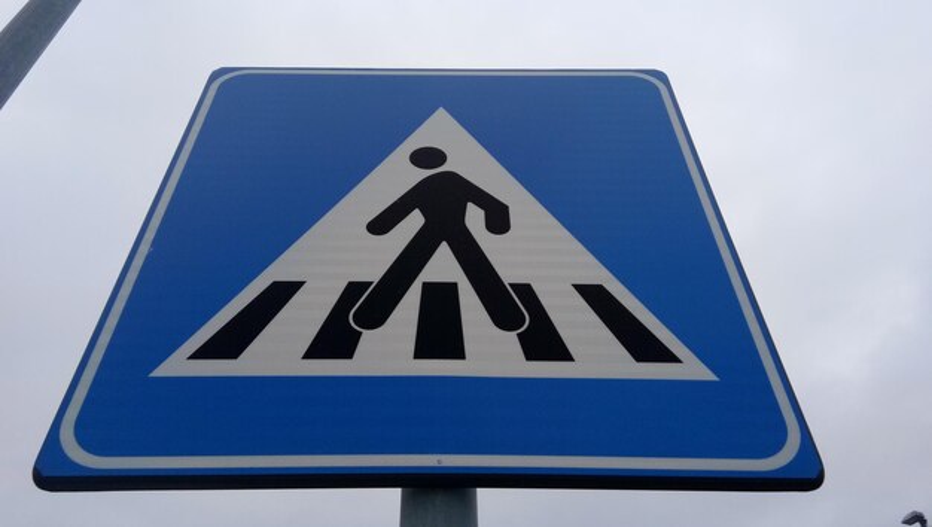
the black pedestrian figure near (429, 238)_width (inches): 7.1
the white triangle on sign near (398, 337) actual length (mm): 522
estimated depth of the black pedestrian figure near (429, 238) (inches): 35.7
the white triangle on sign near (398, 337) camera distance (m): 0.822
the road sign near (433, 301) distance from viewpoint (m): 0.847
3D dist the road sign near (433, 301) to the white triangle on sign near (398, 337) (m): 0.050
